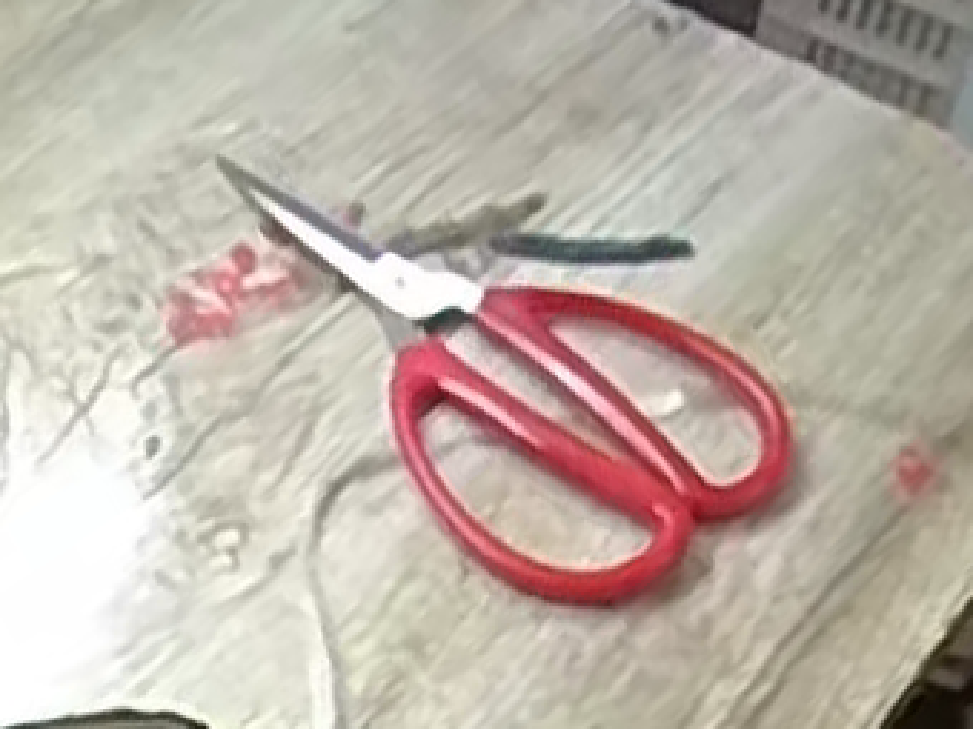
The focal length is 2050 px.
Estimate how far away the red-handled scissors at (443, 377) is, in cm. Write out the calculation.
Edge pixels: (216, 162), (786, 481)
True size across the view ≈ 18.2 cm
Size in pixels = √((786 - 216)² + (481 - 162)²) = 653 px
Distance from the camera = focal length × true size / size in pixels = 2050 × 18.2 / 653 = 57.1 cm
